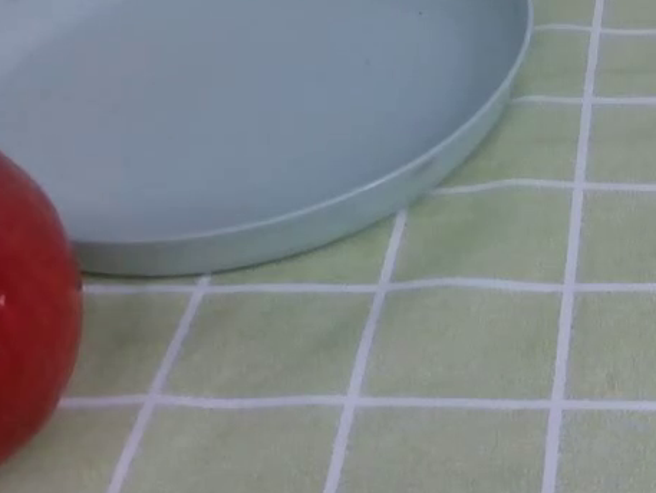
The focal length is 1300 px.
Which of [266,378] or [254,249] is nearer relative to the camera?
[266,378]

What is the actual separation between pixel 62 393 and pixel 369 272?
0.268 feet

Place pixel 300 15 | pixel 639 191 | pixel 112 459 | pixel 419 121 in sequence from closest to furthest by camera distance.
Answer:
pixel 112 459, pixel 639 191, pixel 419 121, pixel 300 15

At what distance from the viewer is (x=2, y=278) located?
279 millimetres

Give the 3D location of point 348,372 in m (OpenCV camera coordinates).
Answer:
(0.005, 0.030, 0.312)

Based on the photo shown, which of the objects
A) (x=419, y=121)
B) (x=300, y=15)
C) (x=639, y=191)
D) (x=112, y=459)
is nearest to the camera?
(x=112, y=459)

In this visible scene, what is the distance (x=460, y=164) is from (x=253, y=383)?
91 mm

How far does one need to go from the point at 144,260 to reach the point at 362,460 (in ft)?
0.298

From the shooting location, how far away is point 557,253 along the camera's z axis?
0.329 meters

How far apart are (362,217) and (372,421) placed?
66 millimetres

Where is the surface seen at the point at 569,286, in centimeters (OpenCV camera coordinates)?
(5.9, 1.0, 31.8)

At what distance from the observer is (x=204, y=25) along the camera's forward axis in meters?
0.446

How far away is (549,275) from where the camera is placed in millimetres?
324

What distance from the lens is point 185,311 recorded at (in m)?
0.341

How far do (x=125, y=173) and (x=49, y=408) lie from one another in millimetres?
105

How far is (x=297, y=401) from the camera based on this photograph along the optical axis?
12.14 inches

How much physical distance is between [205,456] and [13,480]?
44 millimetres

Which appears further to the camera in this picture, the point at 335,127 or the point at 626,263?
the point at 335,127

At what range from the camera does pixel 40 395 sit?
0.292 metres

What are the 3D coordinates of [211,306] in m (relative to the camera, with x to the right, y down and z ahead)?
(-0.029, 0.016, 0.341)

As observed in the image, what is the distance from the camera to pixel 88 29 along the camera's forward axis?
45.5cm

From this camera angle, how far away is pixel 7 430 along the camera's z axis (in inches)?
11.28
